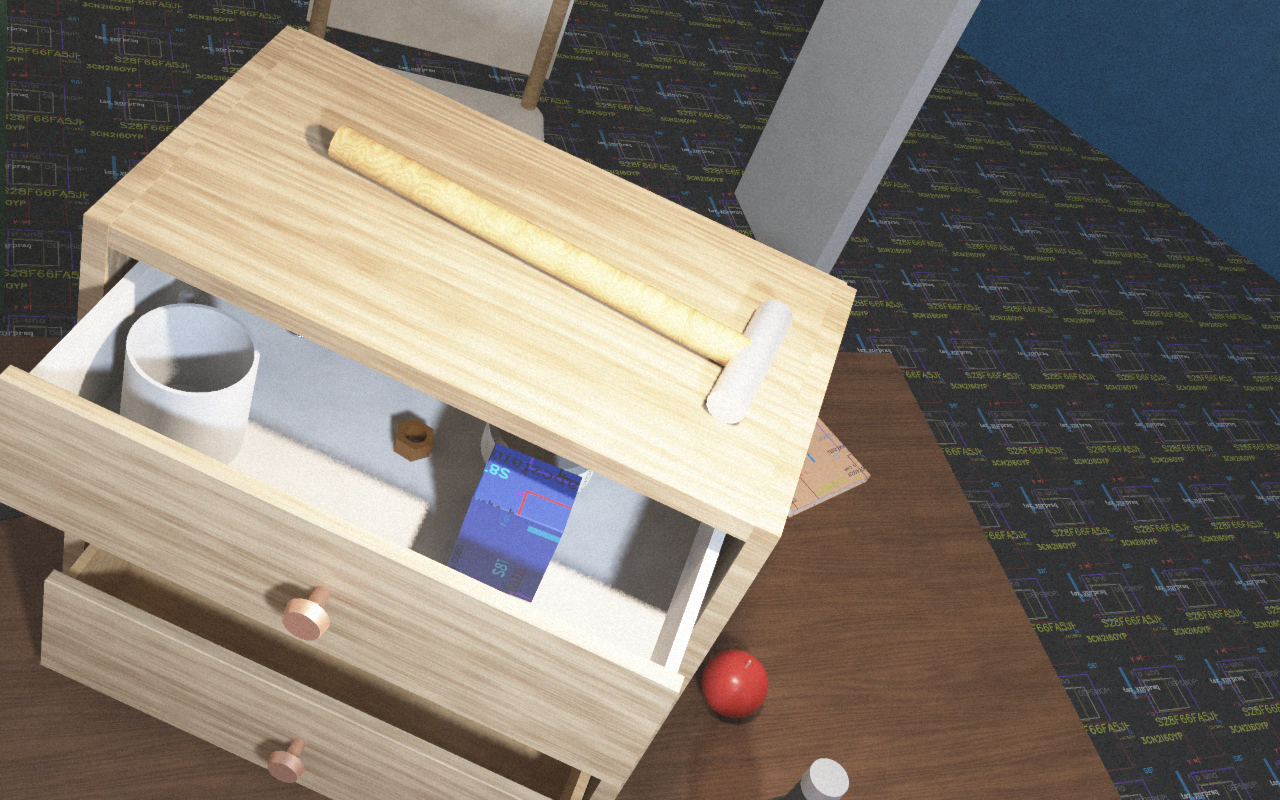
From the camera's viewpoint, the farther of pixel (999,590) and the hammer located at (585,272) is pixel (999,590).
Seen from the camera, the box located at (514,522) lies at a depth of 91.2 cm.
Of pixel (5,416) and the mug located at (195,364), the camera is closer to pixel (5,416).
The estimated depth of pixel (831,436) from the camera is 159.4 cm.
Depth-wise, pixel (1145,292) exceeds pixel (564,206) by 260.8 cm.
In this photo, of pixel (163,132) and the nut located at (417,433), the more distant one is pixel (163,132).
